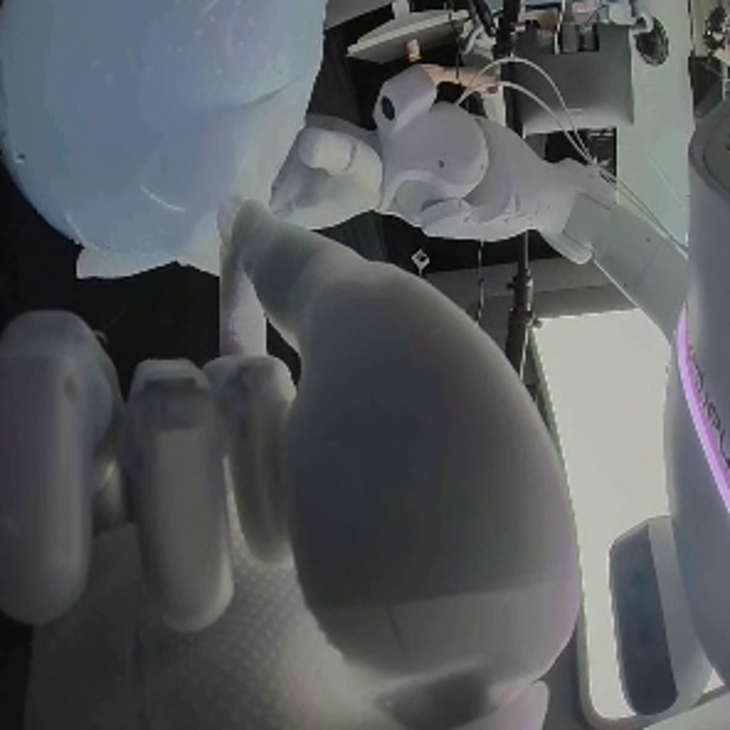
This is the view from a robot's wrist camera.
The distance between the lens and the spot at pixel (430, 43) is 133.2 cm.
In the real scene, the spot at pixel (430, 43) and the spot at pixel (578, 484) are separated by 195.4 cm, point to point.
In camera coordinates, the spot at pixel (341, 154) has a depth of 22.5 cm.
Relative to the camera, the spot at pixel (408, 193) sits at a depth of 29.7 cm.
Of the spot at pixel (418, 94) and the spot at pixel (496, 151), the lower depth value goes to the spot at pixel (418, 94).
